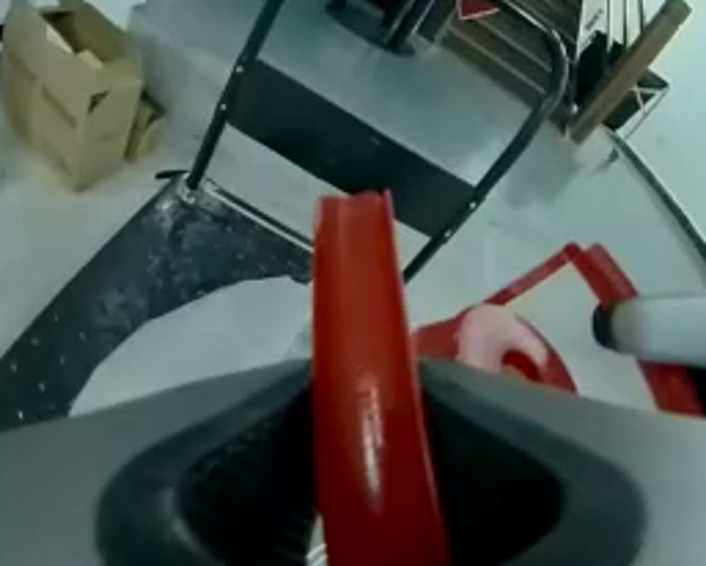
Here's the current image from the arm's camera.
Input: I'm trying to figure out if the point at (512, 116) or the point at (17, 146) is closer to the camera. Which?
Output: The point at (17, 146).
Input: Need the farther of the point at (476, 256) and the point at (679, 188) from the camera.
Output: The point at (679, 188).
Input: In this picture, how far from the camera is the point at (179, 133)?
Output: 1.166 m.
